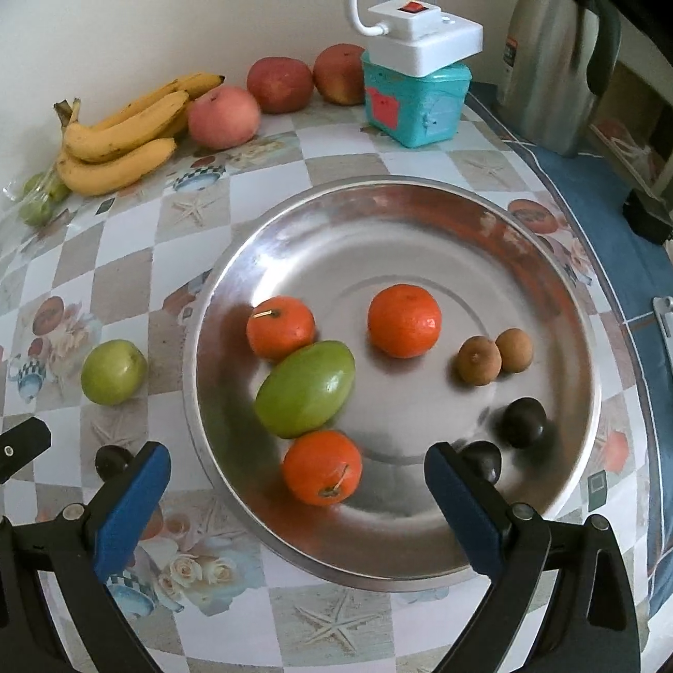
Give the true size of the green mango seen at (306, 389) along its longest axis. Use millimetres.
54
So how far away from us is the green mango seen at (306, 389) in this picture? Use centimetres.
14.2
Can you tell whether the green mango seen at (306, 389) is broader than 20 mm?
Yes
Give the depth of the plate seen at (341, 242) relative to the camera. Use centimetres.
19.6
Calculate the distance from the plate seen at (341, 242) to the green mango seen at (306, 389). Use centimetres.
10.7
